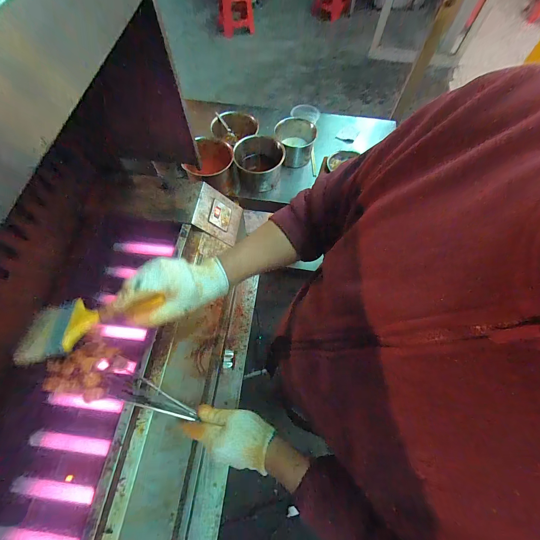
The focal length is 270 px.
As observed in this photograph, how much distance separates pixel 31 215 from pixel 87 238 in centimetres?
10.0

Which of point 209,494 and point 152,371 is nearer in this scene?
point 152,371

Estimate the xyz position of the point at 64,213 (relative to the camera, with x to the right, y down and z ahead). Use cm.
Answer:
(-42.7, -11.8, 56.0)

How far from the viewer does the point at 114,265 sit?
631mm

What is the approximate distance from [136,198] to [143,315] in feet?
1.248

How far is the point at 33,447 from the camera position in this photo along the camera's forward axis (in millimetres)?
490

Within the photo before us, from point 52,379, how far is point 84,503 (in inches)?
9.51

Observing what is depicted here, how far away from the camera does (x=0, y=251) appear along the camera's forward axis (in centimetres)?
49.4

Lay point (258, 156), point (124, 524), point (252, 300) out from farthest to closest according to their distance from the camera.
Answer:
1. point (258, 156)
2. point (252, 300)
3. point (124, 524)

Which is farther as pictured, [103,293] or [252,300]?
[252,300]

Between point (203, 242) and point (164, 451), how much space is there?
1.375 feet

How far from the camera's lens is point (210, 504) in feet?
1.933

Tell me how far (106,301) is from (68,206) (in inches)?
8.50

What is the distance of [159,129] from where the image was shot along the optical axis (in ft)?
1.897

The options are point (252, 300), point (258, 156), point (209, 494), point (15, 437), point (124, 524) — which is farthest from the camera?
point (258, 156)

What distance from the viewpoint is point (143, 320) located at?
1.146 feet

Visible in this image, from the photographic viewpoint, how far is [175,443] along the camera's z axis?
1.628 feet

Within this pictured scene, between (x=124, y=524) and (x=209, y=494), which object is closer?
(x=124, y=524)

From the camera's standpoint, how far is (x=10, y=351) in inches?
19.31

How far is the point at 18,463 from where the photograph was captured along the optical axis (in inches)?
18.98

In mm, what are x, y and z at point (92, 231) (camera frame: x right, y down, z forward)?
(-393, -86, 595)

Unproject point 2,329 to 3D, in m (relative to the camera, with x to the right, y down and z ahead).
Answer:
(-0.478, 0.107, 0.482)

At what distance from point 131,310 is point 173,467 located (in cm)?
33.7
